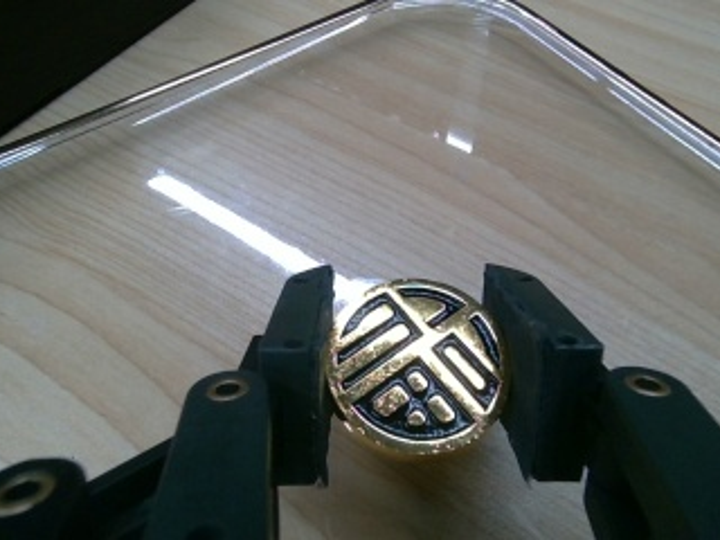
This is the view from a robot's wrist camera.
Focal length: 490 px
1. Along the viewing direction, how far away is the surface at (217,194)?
149mm
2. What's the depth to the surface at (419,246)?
139mm
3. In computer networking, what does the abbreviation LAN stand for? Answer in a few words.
Local area network
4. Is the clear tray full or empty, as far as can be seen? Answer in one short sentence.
The visible part of the clear tray looks empty, apart from what the gripper is at.
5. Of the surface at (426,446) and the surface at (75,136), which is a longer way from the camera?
The surface at (75,136)
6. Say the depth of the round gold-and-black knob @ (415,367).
80mm
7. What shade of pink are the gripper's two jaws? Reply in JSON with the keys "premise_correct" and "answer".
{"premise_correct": false, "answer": "The gripper's jaws aren't pink; they are black or very dark."}
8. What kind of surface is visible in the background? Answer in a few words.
A light wood-grain surface
